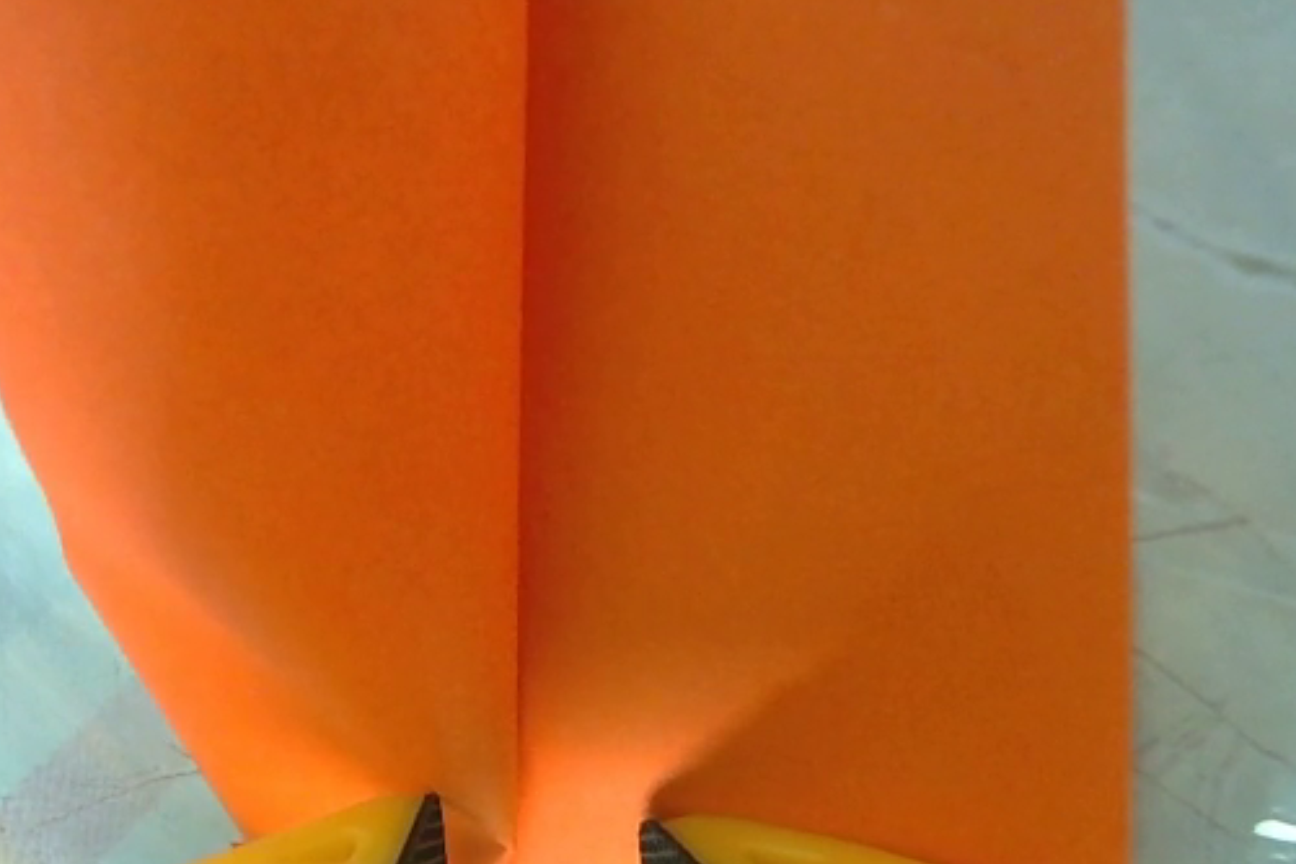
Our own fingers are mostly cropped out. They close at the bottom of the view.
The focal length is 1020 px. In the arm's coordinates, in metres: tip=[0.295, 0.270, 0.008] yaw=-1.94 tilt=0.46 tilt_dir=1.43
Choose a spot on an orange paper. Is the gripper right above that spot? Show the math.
Orange paper: at (751, 122)
Spot straight below the gripper: (562, 847)
Error right in the picture ≈ 0.012 m
Error up in the picture ≈ 0.066 m
Picture right, in the arm's axes = (cos(yaw), sin(yaw)) = (cos(-1.94), sin(-1.94)) = (-0.361, -0.933)
Picture up, in the arm's axes = (-sin(yaw), cos(yaw)) = (0.933, -0.361)
Move = error right × picture right + error up × picture up = 0.012 × (-0.361, -0.933) + 0.066 × (0.933, -0.361) = (0.057, -0.035) m
Target = tip + move = (0.295, 0.270) + (0.057, -0.035) = (0.352, 0.235) m
Distance to move = √(0.057² + (-0.035)²) = 0.067 m
Lined up (within 0.02 m)? 0.067 ≥ 0.02, so no
